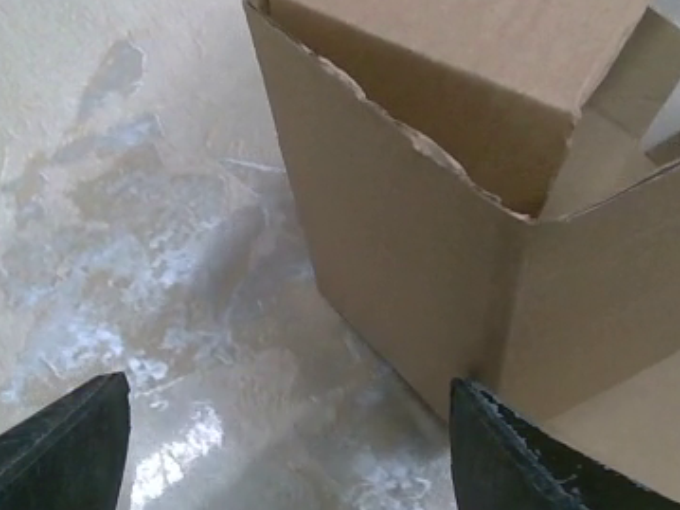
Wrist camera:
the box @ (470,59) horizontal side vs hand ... right
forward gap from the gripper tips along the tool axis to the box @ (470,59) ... 0.019 metres
